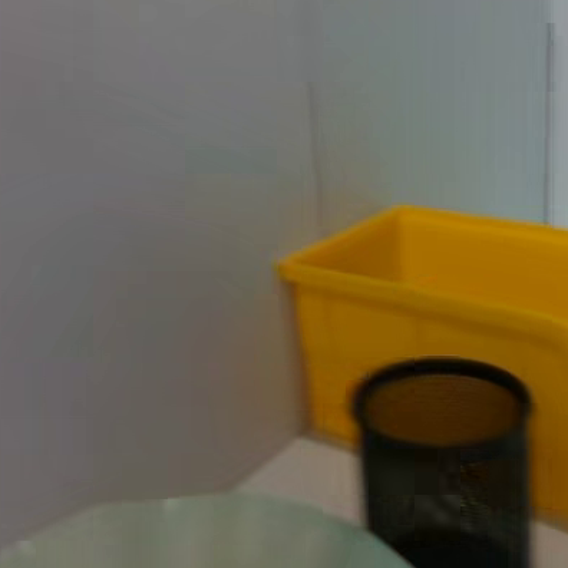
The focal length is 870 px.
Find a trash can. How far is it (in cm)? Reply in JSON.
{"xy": [443, 420], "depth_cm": 42.7}
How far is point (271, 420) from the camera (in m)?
0.53
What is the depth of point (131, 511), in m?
0.40
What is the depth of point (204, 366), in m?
0.47
